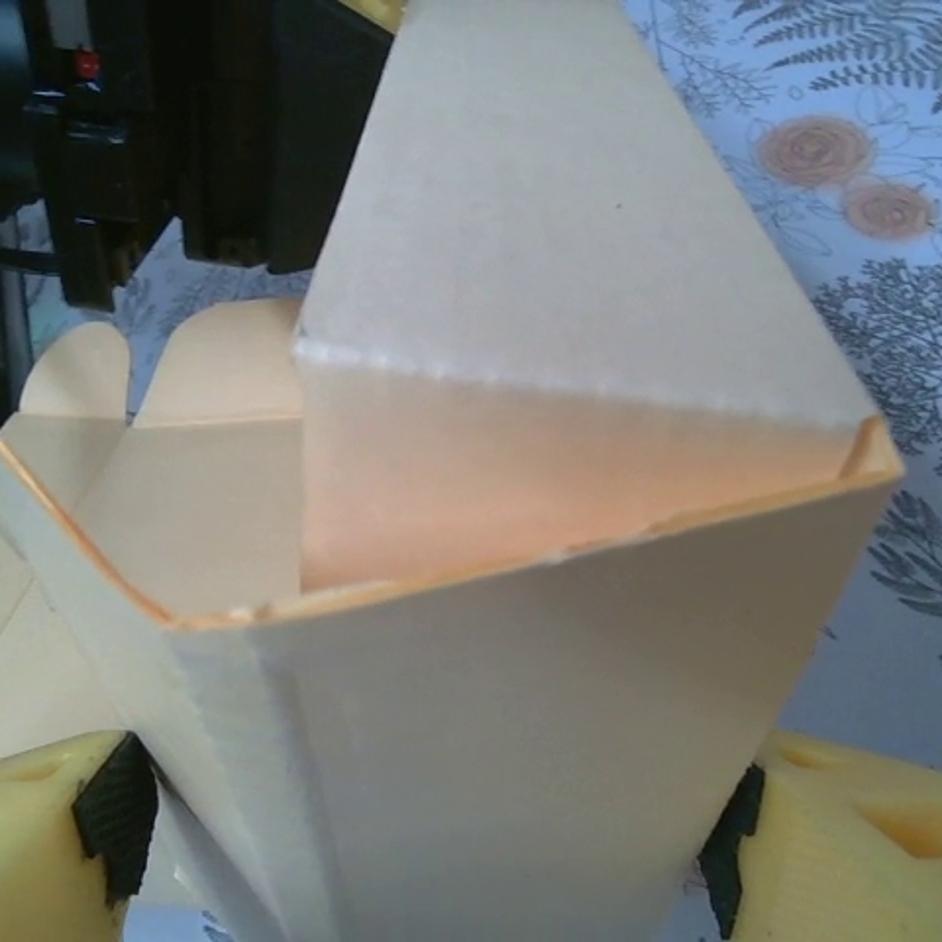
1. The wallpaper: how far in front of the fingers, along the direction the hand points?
25 centimeters
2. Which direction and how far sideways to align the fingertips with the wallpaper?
18 centimeters right
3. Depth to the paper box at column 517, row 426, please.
5 centimeters
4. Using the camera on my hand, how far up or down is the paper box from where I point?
5 centimeters up
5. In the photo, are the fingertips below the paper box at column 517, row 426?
yes
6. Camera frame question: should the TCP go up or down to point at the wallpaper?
up
